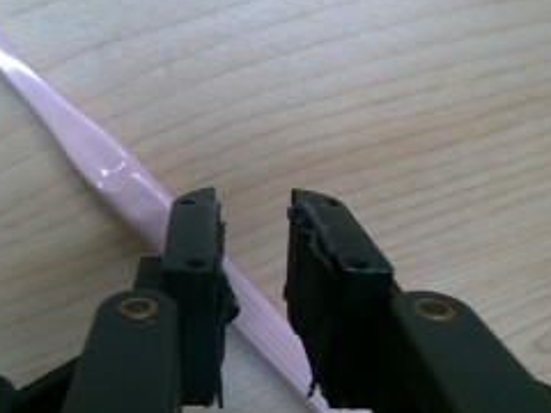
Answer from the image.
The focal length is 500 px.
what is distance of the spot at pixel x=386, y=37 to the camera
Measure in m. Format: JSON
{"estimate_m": 0.144}

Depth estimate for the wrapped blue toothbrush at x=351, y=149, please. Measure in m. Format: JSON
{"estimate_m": null}

